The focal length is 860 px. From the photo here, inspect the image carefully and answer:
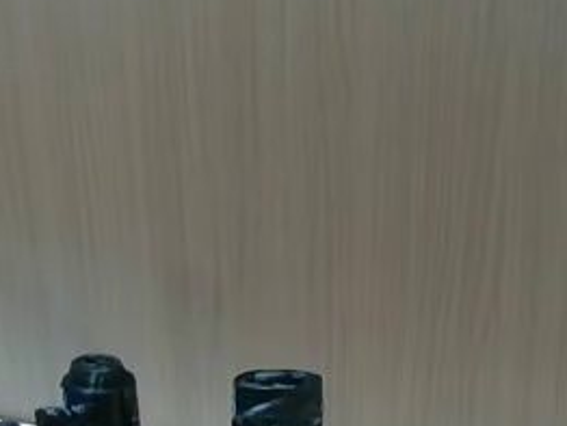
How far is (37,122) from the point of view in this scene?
0.658 m

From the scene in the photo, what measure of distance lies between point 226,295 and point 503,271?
0.204m

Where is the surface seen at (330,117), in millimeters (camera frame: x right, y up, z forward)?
(32, 63, 575)

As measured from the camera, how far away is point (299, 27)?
569mm

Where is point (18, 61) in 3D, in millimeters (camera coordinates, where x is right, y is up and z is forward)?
(-196, 111, 653)

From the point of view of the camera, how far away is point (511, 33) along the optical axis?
1.711ft

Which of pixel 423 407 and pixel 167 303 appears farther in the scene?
pixel 167 303

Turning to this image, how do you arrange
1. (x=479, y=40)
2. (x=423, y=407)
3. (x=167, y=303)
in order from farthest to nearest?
(x=167, y=303) → (x=423, y=407) → (x=479, y=40)

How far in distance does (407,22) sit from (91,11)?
22.9 centimetres

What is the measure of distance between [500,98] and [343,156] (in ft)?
0.365

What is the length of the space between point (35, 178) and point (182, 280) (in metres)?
0.141

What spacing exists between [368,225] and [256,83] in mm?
123

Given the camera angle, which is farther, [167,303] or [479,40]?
[167,303]

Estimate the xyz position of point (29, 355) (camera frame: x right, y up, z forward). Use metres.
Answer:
(-0.211, -0.120, 0.714)

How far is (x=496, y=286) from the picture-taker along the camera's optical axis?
22.05 inches

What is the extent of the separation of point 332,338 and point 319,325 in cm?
1.3

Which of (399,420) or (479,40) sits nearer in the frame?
(479,40)

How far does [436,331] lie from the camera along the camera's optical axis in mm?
583

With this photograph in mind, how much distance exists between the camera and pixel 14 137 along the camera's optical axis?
669 mm

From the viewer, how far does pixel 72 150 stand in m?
0.653

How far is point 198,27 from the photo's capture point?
0.595m

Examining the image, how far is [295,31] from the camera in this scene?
57.1 centimetres

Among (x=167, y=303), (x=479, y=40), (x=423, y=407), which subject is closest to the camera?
(x=479, y=40)
